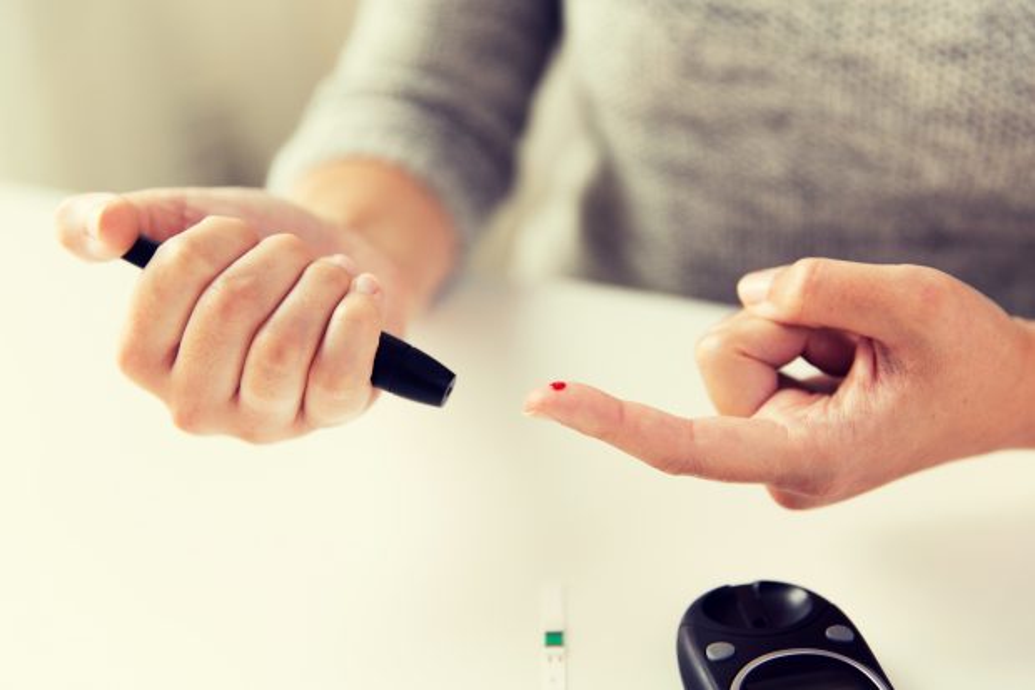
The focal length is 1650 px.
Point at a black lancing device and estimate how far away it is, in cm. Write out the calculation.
Location: (389, 356)
Opposite edges: (132, 246), (449, 390)
Size in the image = √((449 − 132)² + (390 − 246)²) = 348 px
Real size ≈ 9.8 cm
Depth = focal length × real size / size in the image = 1650 × 9.8 / 348 = 46.5 cm
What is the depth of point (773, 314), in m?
0.46
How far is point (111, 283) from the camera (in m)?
0.62
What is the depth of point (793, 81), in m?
0.61
